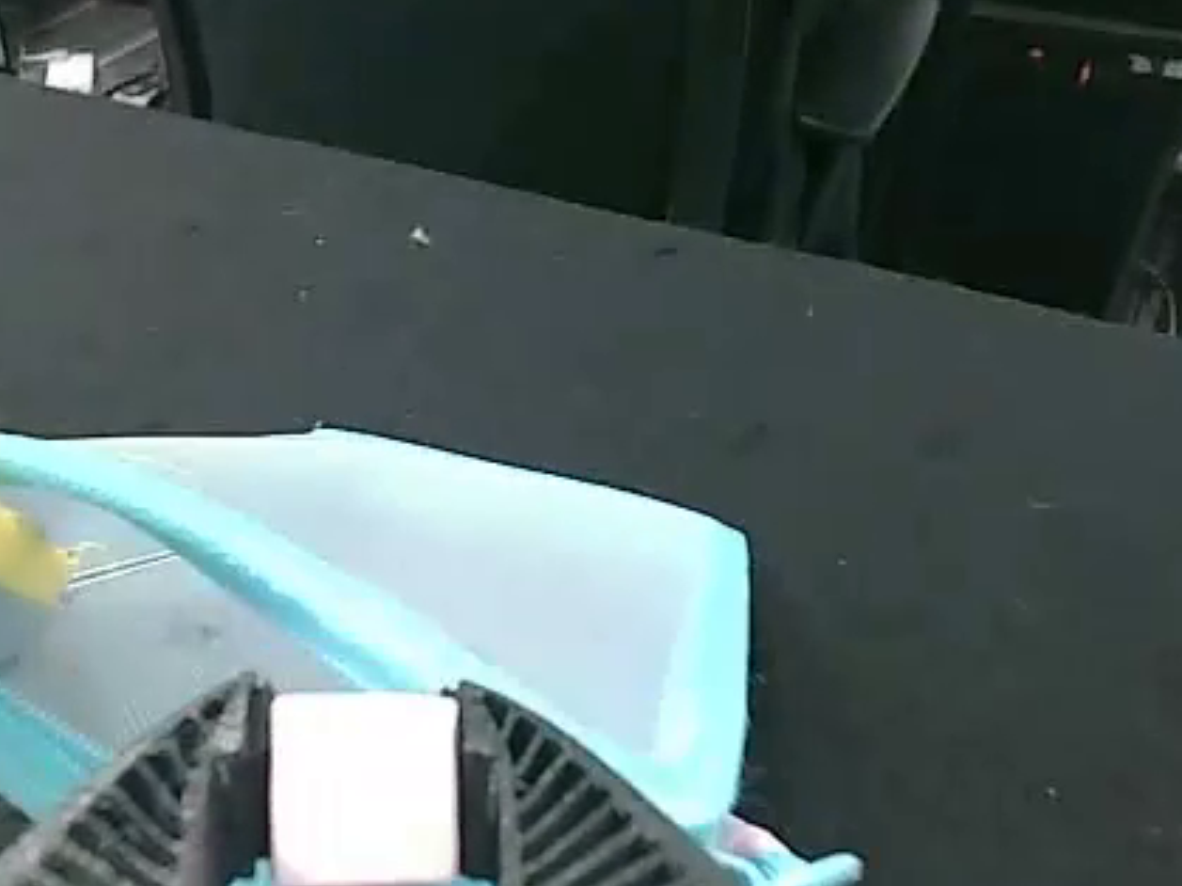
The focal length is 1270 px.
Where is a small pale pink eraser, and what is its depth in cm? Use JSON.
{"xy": [370, 794], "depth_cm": 12.5}
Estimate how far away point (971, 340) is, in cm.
41.8
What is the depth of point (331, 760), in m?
0.125
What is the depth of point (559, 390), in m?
0.397
